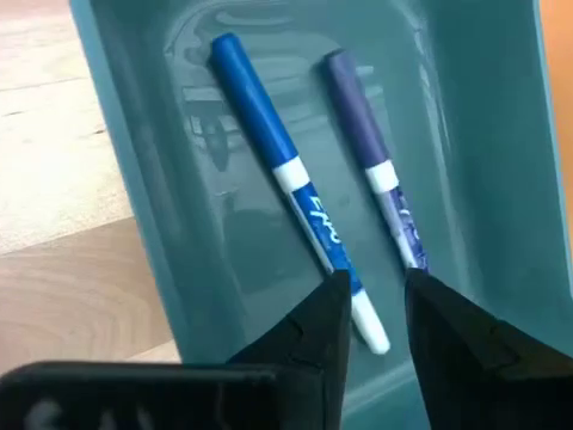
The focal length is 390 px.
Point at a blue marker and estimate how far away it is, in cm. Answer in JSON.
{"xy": [240, 83], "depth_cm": 12.8}
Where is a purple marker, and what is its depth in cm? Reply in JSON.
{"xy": [346, 91], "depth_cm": 14.7}
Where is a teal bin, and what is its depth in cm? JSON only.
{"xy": [448, 53], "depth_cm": 16.1}
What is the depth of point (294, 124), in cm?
14.3
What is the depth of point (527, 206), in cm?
15.6
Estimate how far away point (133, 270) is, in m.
0.13
